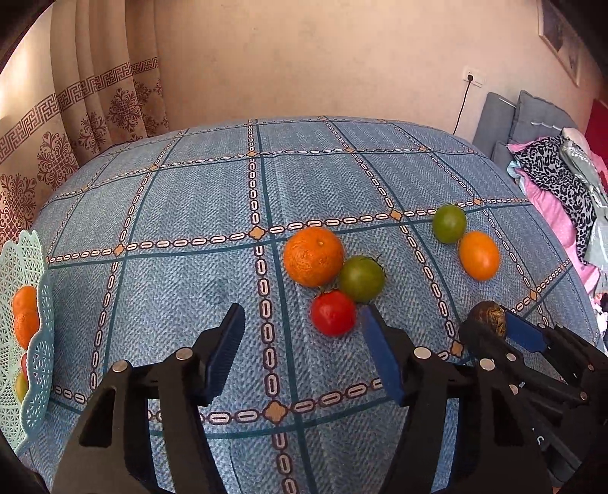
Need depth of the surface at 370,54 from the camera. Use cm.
71.0
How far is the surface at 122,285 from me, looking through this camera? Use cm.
14.0
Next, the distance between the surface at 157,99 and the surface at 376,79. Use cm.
93.5
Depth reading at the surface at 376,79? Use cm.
80.5
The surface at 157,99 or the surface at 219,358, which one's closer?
surface at 219,358
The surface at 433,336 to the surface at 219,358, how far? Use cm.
13.5
